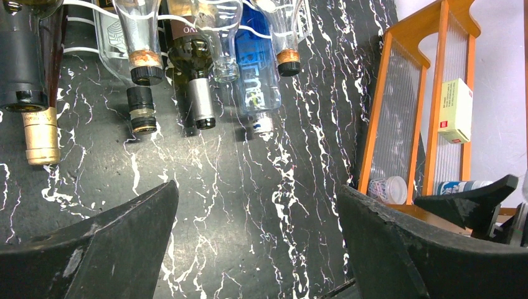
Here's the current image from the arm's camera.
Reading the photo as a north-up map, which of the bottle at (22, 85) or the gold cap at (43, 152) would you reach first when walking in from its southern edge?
the gold cap

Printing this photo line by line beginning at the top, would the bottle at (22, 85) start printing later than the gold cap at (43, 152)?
no

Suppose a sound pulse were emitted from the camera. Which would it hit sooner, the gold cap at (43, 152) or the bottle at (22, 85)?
the bottle

